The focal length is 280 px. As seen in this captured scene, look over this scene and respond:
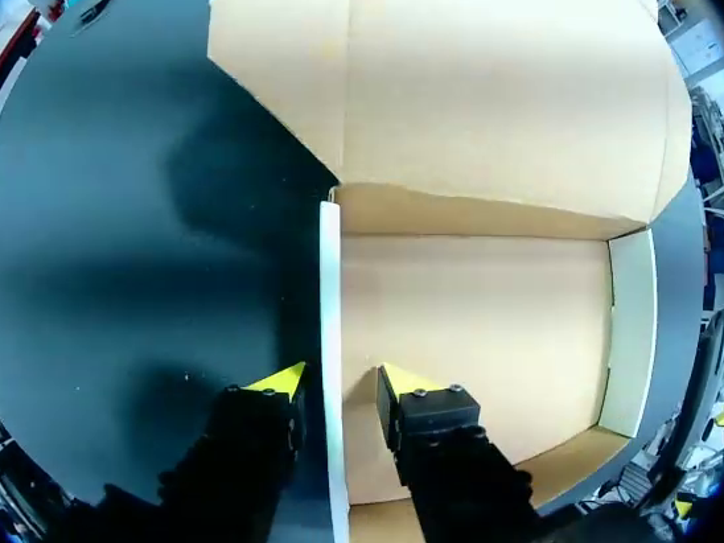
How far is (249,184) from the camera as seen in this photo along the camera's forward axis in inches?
4.43

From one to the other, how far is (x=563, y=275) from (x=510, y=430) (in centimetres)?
8.8

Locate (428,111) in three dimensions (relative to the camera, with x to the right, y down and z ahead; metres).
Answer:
(0.019, -0.043, 0.065)

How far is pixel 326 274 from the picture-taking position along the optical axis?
0.07 m

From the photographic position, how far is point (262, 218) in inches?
4.45

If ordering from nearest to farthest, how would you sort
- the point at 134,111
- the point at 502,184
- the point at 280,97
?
the point at 280,97, the point at 502,184, the point at 134,111

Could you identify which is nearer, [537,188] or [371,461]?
[537,188]

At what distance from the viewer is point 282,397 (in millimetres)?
77

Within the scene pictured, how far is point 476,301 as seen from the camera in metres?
0.12

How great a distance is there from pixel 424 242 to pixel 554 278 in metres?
0.08

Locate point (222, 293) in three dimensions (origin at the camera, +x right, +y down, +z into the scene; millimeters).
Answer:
(-60, 10, 109)

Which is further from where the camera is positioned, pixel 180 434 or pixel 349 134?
pixel 180 434

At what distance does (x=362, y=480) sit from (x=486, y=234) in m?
0.13

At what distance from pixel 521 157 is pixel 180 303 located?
147mm

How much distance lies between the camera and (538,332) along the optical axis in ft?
0.39

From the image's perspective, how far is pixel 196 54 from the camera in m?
0.11

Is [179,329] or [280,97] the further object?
[179,329]

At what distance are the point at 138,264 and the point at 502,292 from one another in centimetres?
17.5

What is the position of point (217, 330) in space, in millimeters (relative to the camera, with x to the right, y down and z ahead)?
(-63, 26, 108)

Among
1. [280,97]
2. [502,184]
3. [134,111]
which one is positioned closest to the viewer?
[280,97]

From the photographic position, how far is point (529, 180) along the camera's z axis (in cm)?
8.1

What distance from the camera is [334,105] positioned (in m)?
0.06

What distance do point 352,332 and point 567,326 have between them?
0.12 meters
